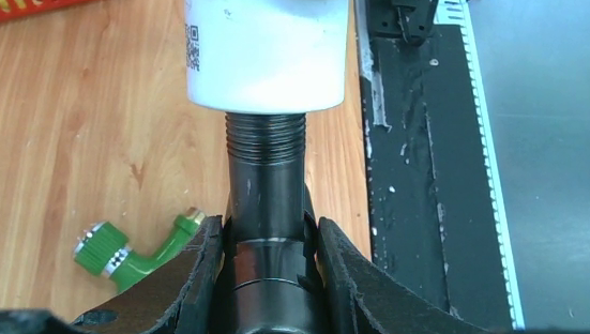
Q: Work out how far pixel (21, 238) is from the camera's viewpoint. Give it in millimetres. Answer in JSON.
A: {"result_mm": 355}
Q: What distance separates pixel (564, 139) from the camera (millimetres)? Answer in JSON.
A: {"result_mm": 480}
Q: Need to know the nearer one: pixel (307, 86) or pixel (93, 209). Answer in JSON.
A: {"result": "pixel (307, 86)"}
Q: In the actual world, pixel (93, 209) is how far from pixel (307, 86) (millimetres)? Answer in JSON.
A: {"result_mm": 328}
